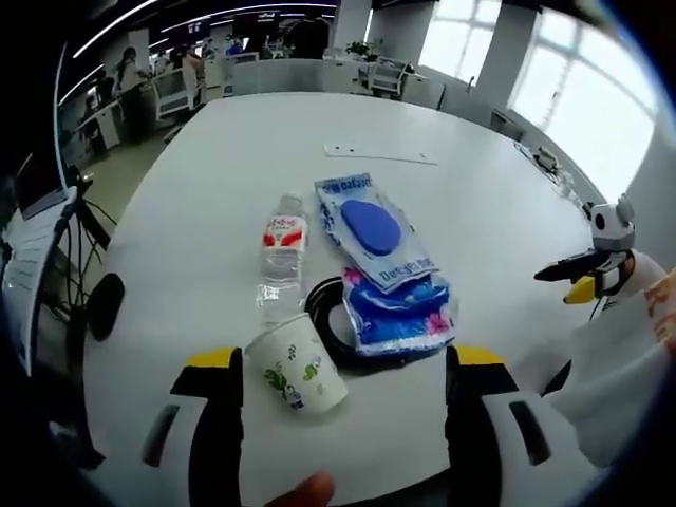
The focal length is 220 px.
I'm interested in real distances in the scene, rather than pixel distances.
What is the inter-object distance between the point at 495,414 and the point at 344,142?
1.825 feet

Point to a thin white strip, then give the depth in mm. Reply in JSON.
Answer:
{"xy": [378, 155], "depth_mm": 479}

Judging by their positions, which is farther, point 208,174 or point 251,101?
point 251,101

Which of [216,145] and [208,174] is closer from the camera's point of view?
[208,174]

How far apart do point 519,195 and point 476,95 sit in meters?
2.789

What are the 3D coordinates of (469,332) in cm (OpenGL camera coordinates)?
(16.9, -10.9, -25.4)

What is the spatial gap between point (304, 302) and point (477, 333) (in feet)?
0.774

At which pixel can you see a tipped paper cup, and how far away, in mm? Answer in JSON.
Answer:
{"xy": [295, 365], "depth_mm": 154}

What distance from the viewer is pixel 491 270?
1.067ft

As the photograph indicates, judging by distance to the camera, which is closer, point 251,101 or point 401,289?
point 401,289

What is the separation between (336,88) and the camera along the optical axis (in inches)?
98.12

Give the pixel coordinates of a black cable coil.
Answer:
[324,317]

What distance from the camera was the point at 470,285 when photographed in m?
0.301

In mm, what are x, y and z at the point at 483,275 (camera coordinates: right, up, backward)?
(229, -39, -317)

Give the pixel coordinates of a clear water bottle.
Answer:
(282, 256)

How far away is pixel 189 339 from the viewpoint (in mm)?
195

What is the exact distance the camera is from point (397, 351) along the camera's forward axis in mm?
199

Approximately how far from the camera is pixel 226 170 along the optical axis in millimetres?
377

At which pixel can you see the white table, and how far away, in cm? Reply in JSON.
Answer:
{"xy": [423, 116], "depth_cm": 78.9}

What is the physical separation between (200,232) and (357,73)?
126.74 inches

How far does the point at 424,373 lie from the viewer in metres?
0.217

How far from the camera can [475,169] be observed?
55.7 centimetres
